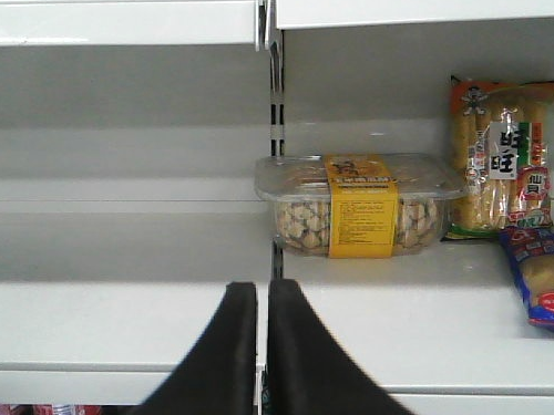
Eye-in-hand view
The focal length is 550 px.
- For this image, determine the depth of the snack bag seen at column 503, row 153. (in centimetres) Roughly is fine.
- 68 cm.
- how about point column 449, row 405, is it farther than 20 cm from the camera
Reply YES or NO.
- YES.
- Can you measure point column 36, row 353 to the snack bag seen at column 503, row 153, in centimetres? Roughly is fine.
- 56 cm.
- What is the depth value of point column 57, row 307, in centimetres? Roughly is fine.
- 57 cm.
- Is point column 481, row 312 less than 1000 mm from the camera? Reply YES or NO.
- YES.
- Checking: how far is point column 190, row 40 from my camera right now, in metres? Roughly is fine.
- 0.36 m.
